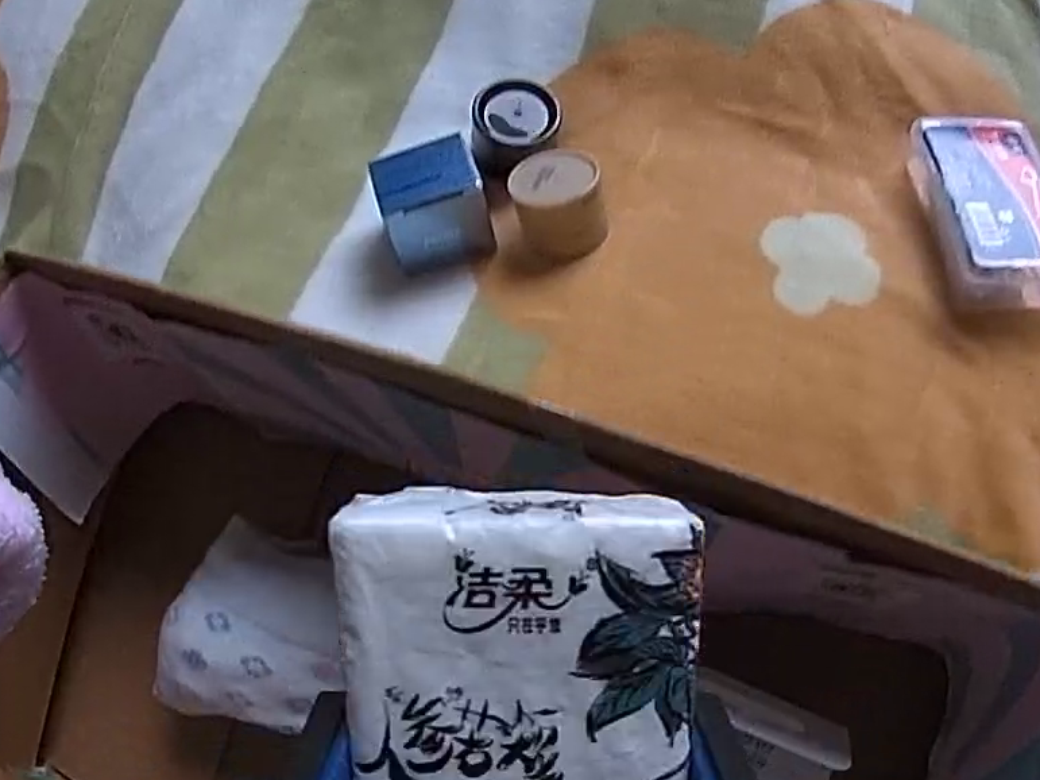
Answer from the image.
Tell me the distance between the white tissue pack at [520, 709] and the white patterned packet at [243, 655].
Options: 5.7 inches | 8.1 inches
5.7 inches
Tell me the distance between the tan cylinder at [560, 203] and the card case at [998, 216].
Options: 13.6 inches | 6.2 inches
6.2 inches
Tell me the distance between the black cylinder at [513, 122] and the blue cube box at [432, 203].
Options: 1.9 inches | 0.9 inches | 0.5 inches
1.9 inches
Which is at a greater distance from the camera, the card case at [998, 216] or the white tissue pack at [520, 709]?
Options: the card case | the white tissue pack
the card case
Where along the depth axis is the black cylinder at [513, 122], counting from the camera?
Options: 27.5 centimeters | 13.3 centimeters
27.5 centimeters
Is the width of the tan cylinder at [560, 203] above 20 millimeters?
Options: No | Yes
Yes
